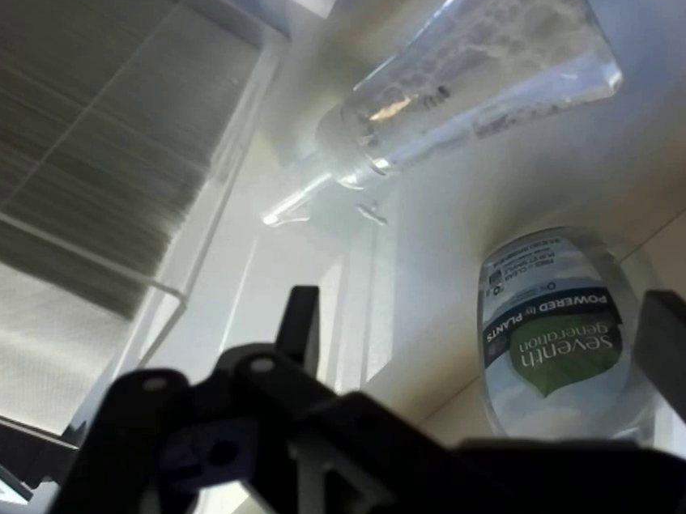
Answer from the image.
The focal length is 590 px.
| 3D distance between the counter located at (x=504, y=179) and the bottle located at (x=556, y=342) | 9.7 centimeters |
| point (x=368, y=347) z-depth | 43.6 centimeters |
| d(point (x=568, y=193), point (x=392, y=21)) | 13.9 centimeters |
